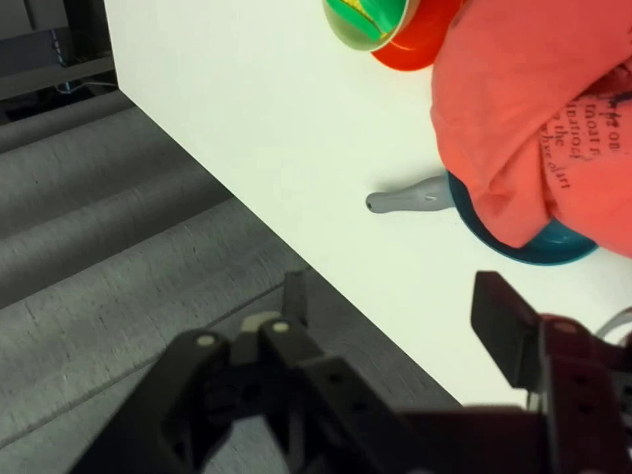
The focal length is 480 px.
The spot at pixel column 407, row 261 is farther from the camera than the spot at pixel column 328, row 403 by 384 millimetres.
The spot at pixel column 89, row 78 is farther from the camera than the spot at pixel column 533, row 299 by 2366 millimetres.
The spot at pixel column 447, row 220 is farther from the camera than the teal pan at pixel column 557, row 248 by 83 millimetres.
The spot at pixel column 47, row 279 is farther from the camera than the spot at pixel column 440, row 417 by 771 millimetres.
